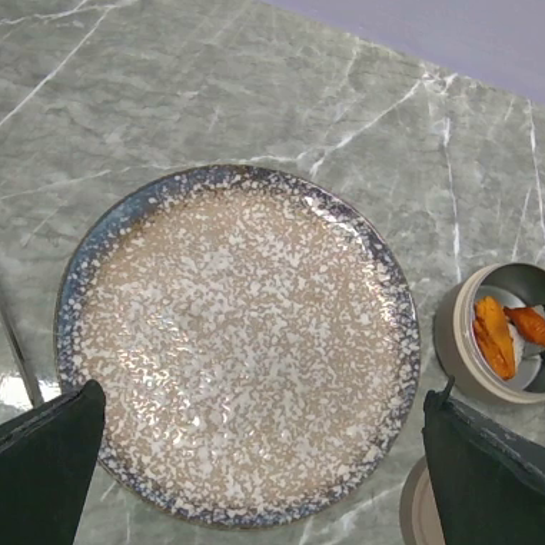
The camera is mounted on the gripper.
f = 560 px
Seen from the wrist camera, if the lid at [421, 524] were carried over to a box held by the gripper, which way would the lid move, left or right? Answer in JSON.
Answer:
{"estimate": "left"}
If someone crossed the lid over to the gripper's opposite side, would it move right or left as seen by the camera? Answer in JSON.
Answer:
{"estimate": "left"}
